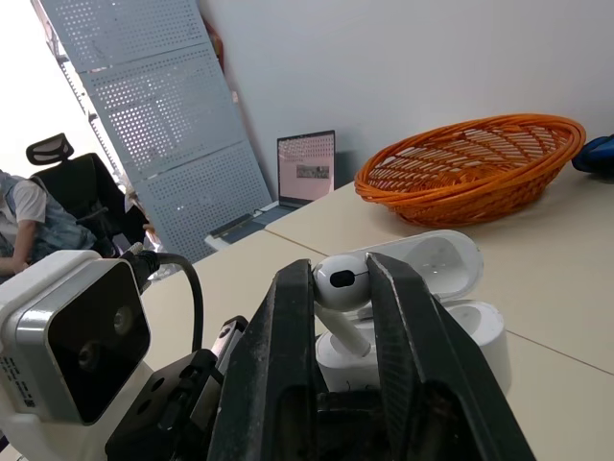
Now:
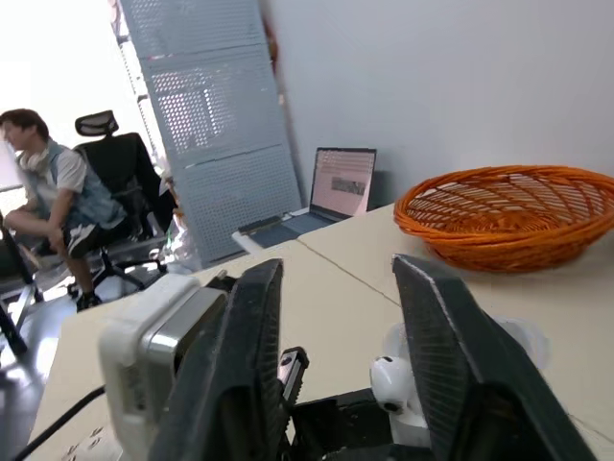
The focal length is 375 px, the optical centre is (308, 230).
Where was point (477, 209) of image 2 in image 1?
[438, 170]
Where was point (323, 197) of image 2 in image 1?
[291, 187]
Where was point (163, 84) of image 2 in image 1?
[109, 95]
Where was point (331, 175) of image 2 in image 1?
[294, 164]
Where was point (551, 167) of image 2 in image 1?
[502, 117]
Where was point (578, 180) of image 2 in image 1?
[530, 124]
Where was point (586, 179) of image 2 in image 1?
[537, 122]
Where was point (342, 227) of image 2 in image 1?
[308, 209]
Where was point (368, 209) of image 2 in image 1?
[334, 189]
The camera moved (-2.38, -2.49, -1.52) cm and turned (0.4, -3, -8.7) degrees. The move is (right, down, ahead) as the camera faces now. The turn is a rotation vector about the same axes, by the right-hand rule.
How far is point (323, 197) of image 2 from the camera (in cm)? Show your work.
Same point in image 1: (291, 187)
Lens distortion: small
Corrected for the turn = (291, 187) rotated by (-0.4, 3, 8.7) degrees = (317, 189)
Shift in y = 189 - 197 = -8 px, too small to triangulate
Estimated depth ≈ 126.1 cm
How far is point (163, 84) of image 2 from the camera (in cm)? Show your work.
Same point in image 1: (109, 95)
Lens distortion: small
Corrected for the turn = (109, 95) rotated by (-0.4, 3, 8.7) degrees = (156, 75)
Shift in y = 75 - 84 = -9 px, too small to triangulate
Estimated depth ≈ 143.0 cm
